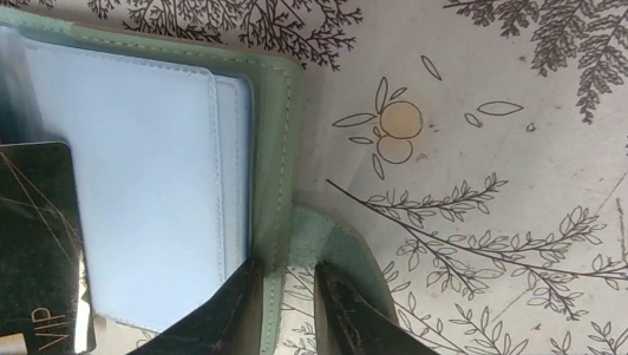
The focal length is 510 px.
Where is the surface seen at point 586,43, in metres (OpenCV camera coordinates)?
(0.056, -0.027, 0.109)

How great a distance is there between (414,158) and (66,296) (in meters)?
0.118

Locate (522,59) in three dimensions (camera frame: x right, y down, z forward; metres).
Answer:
(0.044, -0.025, 0.113)

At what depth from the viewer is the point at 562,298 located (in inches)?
5.41

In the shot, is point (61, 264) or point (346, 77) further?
point (61, 264)

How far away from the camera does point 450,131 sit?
4.84 inches

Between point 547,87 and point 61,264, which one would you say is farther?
point 61,264

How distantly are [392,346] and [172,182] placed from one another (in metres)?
0.078

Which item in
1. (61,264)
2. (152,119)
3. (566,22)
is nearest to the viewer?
(566,22)

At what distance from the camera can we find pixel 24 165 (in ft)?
0.448

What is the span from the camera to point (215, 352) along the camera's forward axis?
79mm

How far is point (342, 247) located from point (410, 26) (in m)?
0.061

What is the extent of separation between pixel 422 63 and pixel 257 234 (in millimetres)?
63

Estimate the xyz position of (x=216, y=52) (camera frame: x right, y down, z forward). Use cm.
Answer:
(-2.3, -3.0, 12.3)

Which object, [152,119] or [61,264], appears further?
[61,264]

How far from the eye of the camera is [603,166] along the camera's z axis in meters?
0.119

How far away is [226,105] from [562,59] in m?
0.075

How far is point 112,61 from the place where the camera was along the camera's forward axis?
0.407ft

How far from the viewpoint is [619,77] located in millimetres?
110

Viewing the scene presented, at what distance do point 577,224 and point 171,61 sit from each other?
107mm

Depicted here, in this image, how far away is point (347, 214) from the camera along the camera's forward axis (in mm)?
139

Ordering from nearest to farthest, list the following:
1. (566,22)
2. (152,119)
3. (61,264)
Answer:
(566,22) < (152,119) < (61,264)

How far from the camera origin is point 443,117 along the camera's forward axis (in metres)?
0.122
